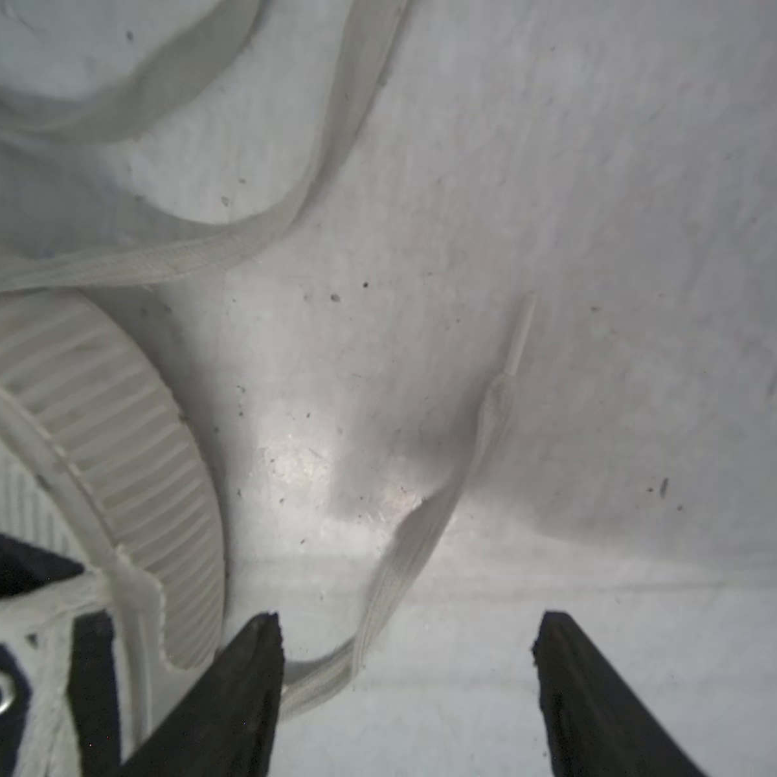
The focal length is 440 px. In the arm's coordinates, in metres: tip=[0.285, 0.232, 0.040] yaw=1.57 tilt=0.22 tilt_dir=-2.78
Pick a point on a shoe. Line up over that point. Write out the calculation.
Shoe: pixel (59, 619)
Spot straight below the gripper: (422, 559)
Error right in the image ≈ -0.070 m
Error up in the image ≈ 0.010 m, after correcting for the viewing angle (in raw pixels, the point is below the landing spot)
Image right, in the arm's axes = (cos(yaw), sin(yaw)) = (cos(1.57), sin(1.57)) = (0.001, 1.000)
Image up, in the arm's axes = (-sin(yaw), cos(yaw)) = (-1.000, 0.001)
Move = error right × image right + error up × image up = -0.070 × (0.001, 1.000) + 0.010 × (-1.000, 0.001) = (-0.010, -0.070) m
Goal = tip + move = (0.285, 0.232) + (-0.010, -0.070) = (0.275, 0.162) m
Distance to move = √((-0.010)² + (-0.070)²) = 0.071 m
Lined up already (within 0.02 m)? 0.071 ≥ 0.02, so no
